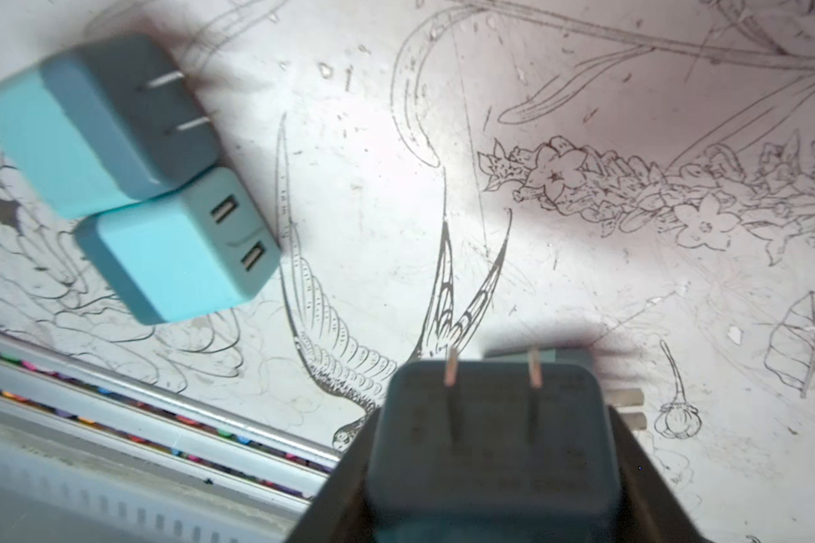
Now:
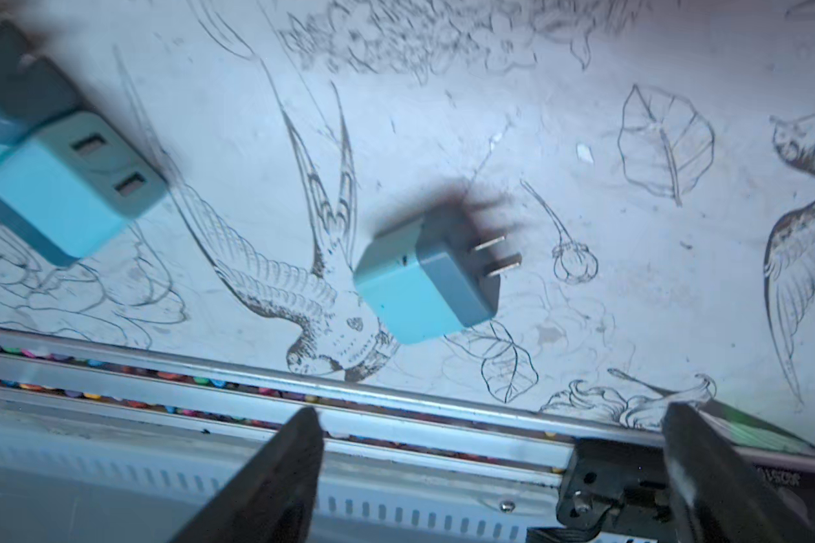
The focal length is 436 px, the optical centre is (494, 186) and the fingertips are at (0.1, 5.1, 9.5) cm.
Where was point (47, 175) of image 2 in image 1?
[175, 238]
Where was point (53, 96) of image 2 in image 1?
[200, 151]
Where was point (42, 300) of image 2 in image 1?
[73, 321]
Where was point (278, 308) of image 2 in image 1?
[348, 389]
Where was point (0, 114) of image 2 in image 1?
[152, 172]
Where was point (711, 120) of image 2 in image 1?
out of view
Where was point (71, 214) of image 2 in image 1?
[184, 281]
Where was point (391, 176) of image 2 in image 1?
[531, 304]
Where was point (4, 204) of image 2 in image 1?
[108, 253]
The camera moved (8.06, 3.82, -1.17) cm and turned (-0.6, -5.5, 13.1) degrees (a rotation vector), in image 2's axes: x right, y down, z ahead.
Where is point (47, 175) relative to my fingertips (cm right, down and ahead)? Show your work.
Same point in image 1: (175, 238)
Lens distortion: small
Without the rotation = (175, 238) rotated by (0.6, 5.5, -13.1) degrees = (253, 292)
Disparity in x = 253 − 47 = 206 px
Pixels from centre = 253 − 494 = -241 px
Depth = (focal length × move right − pixels from centre × move ahead) ÷ disparity = (436 × 8.06 − (-241) × (-1.17)) ÷ 206 = (3514.16 − 281.97) ÷ 206 = 3232.19 ÷ 206 = 15.7 cm
Right of the camera = (x − centre x) × depth ÷ focal length = (47 − 494) × 15.7 ÷ 436 = -16.1 cm
Down from the camera = (y − centre y) × depth ÷ focal length = (175 − 186) × 15.7 ÷ 436 = -0.4 cm
Offset = (right, down, depth) − fingertips = (-16.1, -0.4, 15.7) − (0.1, 5.1, 9.5) = (-16.2, -5.5, 6.2) cm
Would the fingertips close on that exact spot? no
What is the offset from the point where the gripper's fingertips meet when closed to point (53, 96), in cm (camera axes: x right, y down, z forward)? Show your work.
Same point in image 1: (200, 151)
Lens distortion: small
Without the rotation = (200, 151) rotated by (0.6, 5.5, -13.1) degrees = (256, 208)
Disparity in x = 256 − 53 = 203 px
Pixels from centre = 256 − 494 = -238 px
Depth = (focal length × move right − pixels from centre × move ahead) ÷ disparity = (436 × 8.06 − (-238) × (-1.17)) ÷ 203 = (3514.16 − 278.46) ÷ 203 = 3235.7 ÷ 203 = 15.9 cm
Right of the camera ≈ -16.1 cm
Down from the camera ≈ -3.0 cm
Offset = (right, down, depth) − fingertips = (-16.1, -3.0, 15.9) − (0.1, 5.1, 9.5) = (-16.2, -8.1, 6.4) cm
Would the fingertips close on that exact spot? no
